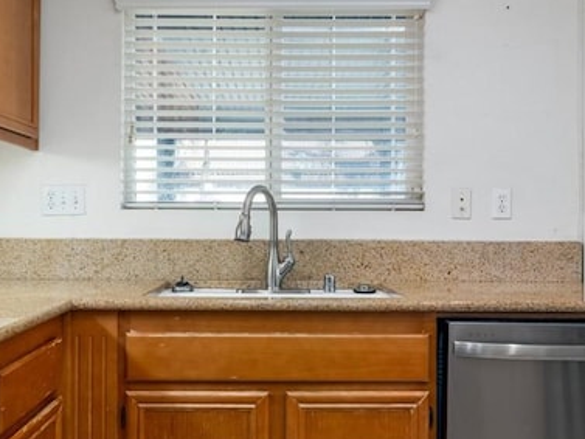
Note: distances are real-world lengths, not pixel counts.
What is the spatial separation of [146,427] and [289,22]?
4.98 ft

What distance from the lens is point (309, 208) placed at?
216 centimetres

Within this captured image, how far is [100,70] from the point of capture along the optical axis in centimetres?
214

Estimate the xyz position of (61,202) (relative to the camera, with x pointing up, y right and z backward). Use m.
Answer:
(0.07, -0.88, -2.13)

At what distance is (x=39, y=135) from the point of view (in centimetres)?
212

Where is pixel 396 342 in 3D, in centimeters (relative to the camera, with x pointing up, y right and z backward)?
(-34, 29, -160)

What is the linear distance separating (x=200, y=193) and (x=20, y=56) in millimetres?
784

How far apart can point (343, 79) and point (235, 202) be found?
63 cm

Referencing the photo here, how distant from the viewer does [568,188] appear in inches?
86.8

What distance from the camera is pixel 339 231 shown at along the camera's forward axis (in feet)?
7.11

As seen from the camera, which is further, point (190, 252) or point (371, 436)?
point (190, 252)

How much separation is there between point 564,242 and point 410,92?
0.82 meters

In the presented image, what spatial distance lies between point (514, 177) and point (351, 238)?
2.20ft

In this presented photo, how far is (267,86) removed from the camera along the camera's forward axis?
7.10 feet

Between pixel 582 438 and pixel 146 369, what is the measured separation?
1.24 m

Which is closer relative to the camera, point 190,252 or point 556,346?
point 556,346

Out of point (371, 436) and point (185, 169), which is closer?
point (371, 436)

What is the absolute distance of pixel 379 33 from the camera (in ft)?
7.18

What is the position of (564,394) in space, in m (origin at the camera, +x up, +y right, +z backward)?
(-0.49, 0.76, -1.62)

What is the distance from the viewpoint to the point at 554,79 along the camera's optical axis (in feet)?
7.23

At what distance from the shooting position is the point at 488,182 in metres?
2.20
